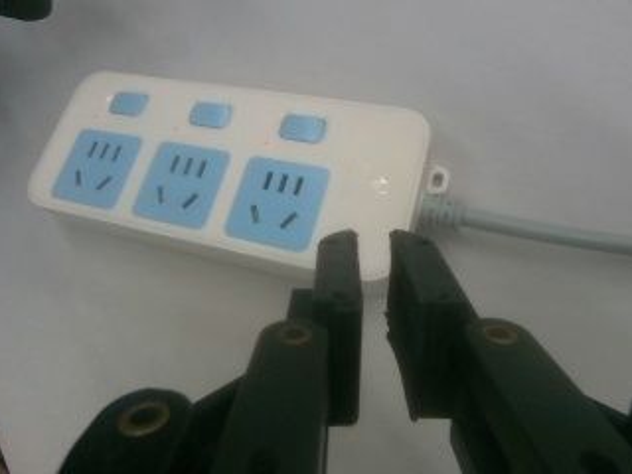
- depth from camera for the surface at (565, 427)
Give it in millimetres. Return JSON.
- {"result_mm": 49}
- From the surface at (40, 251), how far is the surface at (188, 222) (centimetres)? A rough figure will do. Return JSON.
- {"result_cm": 10}
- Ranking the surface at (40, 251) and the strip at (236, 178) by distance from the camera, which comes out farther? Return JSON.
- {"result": "surface at (40, 251)"}
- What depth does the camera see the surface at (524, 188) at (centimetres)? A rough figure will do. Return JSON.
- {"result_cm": 18}
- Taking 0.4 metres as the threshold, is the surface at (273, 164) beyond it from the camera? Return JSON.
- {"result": false}
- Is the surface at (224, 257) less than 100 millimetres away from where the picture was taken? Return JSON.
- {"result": false}
